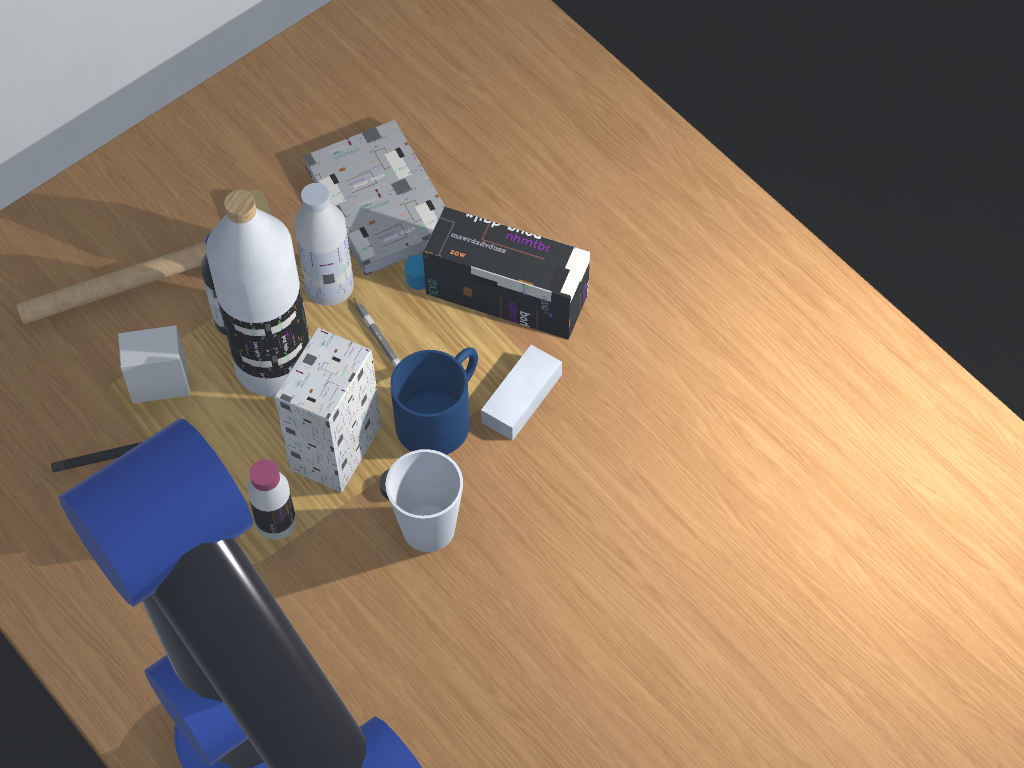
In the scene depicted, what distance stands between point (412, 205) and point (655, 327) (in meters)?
0.319

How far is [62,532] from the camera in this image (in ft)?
7.107

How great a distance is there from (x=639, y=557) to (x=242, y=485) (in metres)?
0.437

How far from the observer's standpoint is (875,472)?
7.201 feet

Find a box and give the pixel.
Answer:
[329,409]

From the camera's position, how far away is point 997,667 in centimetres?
208.0

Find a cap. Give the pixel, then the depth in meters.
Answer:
[415,272], 2.296 meters

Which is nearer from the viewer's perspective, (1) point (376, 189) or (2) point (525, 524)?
(2) point (525, 524)

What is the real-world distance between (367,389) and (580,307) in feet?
0.971

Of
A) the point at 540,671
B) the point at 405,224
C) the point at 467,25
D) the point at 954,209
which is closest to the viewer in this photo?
the point at 540,671

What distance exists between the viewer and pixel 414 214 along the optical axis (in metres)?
2.343

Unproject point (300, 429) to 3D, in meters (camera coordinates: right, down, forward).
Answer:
(-0.220, 0.047, 2.098)

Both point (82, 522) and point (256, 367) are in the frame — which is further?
point (256, 367)

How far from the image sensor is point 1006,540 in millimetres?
2153

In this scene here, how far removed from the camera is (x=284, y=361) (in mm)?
2192

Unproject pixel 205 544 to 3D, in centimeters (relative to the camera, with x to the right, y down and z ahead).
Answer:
(-24.9, 13.0, 164.1)

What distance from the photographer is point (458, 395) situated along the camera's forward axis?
2.223m

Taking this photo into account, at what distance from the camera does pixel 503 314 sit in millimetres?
2287

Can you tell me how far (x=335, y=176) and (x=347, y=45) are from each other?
21.7 centimetres
